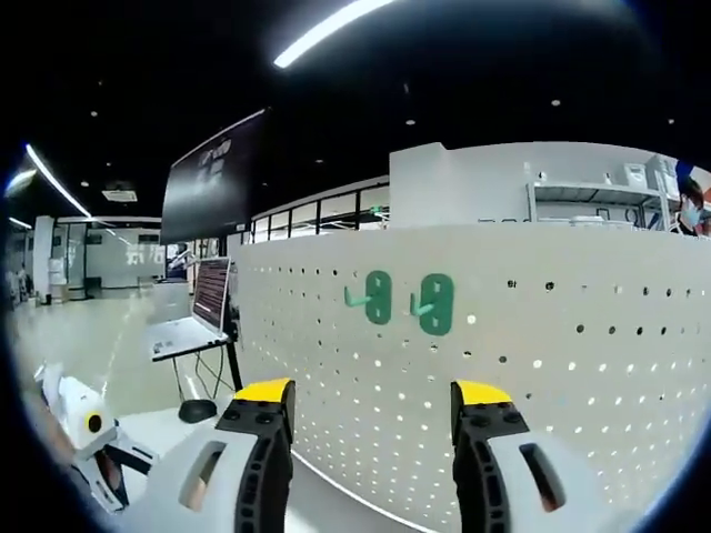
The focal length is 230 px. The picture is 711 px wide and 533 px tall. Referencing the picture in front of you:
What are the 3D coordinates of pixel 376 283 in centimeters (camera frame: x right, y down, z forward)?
(0.6, 0.9, 19.5)

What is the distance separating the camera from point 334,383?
233 millimetres

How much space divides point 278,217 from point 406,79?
4.23 meters

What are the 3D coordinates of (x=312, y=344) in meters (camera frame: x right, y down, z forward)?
(-0.064, 0.081, 0.252)

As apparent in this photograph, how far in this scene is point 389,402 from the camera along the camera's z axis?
19.0cm

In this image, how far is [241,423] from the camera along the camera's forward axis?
2.44 inches

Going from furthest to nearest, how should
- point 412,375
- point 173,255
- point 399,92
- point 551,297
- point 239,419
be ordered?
point 173,255 → point 399,92 → point 412,375 → point 551,297 → point 239,419

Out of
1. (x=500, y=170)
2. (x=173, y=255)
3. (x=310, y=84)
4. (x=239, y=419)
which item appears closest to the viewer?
(x=239, y=419)

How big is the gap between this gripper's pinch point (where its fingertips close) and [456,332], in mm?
58

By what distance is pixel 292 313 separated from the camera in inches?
10.76

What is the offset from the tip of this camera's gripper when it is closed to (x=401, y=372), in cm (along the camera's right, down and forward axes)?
(1.6, 2.8, 5.5)

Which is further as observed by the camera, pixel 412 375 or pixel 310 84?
pixel 310 84

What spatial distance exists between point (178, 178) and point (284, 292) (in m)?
0.82

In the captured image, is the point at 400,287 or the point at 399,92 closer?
the point at 400,287

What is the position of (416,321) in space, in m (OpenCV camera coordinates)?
(0.036, 0.037, 0.174)

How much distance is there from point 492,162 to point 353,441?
2821 mm

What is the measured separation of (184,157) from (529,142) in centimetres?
303.5

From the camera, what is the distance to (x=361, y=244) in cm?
20.4

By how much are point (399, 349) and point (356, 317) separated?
51mm

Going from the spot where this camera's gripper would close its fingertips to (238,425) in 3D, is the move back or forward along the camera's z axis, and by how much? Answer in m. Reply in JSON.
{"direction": "back", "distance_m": 0.068}

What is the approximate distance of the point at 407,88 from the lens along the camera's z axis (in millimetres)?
1799

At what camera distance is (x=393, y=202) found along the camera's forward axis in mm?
2791

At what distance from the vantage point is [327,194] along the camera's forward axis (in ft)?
13.73

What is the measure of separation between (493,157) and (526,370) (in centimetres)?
280.6

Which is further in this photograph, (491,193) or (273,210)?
(273,210)

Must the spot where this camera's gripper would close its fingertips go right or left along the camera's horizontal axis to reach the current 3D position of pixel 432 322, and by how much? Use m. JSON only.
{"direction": "right", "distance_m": 0.035}

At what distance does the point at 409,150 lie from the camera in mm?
2678
